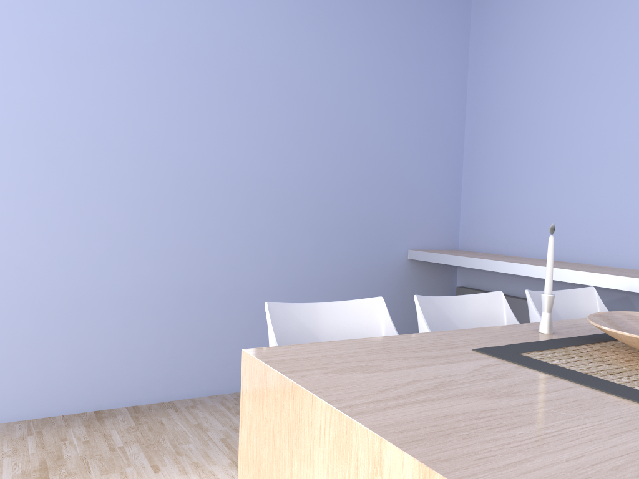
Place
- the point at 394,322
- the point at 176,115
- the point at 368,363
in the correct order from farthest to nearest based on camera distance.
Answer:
the point at 394,322 → the point at 176,115 → the point at 368,363

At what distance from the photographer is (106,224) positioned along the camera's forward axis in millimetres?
2822

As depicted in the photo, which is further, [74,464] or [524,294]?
[524,294]

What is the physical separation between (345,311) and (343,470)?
0.91 m

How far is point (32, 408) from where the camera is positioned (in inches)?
107

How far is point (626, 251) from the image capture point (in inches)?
115

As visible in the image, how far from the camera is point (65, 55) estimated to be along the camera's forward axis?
2682 millimetres

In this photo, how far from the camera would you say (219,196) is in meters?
3.11

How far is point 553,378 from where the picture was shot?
48.8 inches

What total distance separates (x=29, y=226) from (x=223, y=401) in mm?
1355

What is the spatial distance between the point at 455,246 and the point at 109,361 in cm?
243

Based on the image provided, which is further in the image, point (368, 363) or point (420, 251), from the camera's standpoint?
point (420, 251)

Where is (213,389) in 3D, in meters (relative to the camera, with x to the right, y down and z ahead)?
(-0.61, 0.86, 3.16)

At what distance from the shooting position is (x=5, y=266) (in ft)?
8.57

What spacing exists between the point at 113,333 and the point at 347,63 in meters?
2.10

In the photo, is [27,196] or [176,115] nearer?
[27,196]

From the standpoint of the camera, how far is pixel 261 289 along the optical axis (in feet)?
10.7

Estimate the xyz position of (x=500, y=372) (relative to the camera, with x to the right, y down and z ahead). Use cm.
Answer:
(42, 31, 127)

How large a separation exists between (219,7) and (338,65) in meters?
0.80

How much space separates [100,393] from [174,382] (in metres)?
0.38

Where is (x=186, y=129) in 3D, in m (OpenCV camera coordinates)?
(-0.72, -0.60, 3.00)

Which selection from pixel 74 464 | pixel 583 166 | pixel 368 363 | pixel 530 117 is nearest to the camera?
pixel 368 363

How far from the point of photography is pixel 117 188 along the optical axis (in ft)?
9.31
